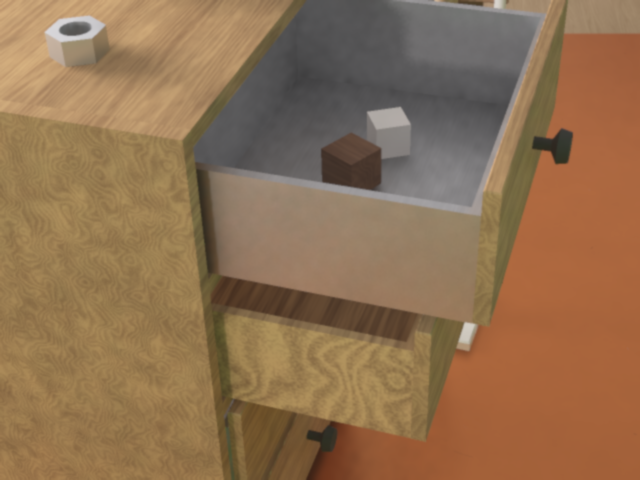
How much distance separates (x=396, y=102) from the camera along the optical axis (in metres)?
0.975

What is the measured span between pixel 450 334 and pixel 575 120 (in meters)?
0.955

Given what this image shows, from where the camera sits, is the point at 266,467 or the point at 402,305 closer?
the point at 402,305

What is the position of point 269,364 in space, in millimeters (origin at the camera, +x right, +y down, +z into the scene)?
(-39, 97, 829)

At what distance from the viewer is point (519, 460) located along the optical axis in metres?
1.159

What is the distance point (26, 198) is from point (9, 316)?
0.132 meters

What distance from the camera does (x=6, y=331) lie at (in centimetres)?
87.1

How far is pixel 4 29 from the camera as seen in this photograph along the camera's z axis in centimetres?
83.0

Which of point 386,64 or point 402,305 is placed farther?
point 386,64

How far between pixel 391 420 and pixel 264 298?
0.194 meters

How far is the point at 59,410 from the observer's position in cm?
91.2

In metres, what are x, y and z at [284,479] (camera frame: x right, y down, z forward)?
(-0.035, 0.234, 1.042)

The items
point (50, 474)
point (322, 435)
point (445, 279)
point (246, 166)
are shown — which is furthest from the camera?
point (322, 435)

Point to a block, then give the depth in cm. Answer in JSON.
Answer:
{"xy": [389, 131], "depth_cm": 88.6}

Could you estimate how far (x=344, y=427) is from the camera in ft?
3.950

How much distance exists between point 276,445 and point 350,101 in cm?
32.6

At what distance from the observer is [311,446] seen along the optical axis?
44.28 inches

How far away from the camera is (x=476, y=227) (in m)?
0.689
